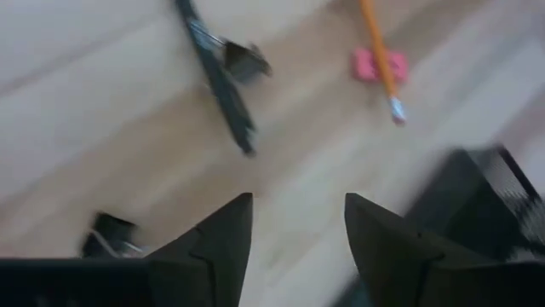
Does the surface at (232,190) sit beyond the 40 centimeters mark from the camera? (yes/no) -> no
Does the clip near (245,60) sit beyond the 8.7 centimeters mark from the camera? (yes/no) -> yes
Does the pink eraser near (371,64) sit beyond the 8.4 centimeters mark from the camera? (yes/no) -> yes
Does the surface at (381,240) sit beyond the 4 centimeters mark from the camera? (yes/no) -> yes
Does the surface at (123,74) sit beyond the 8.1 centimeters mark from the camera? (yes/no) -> yes
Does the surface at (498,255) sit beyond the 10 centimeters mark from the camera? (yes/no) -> yes
